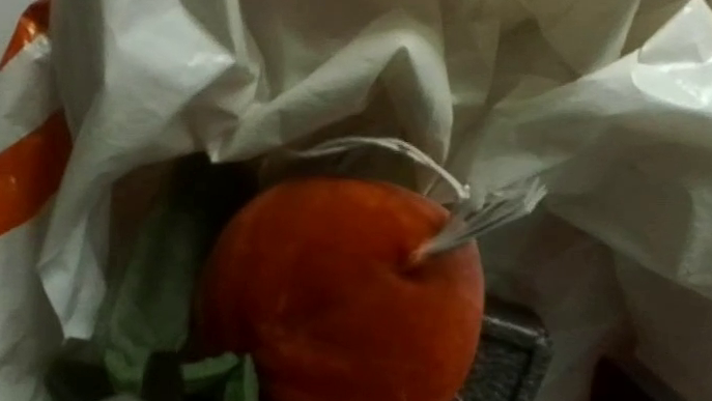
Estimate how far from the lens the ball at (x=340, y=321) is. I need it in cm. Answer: About 18.3 cm from the camera.
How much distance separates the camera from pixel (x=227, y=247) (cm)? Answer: 19.3 cm, roughly.
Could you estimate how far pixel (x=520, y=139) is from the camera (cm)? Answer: Around 19.4 cm.
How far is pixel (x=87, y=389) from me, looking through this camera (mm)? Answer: 222 mm.
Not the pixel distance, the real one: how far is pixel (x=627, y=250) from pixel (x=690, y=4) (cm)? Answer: Straight line: 6.9 cm.
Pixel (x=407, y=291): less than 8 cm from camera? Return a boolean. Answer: False
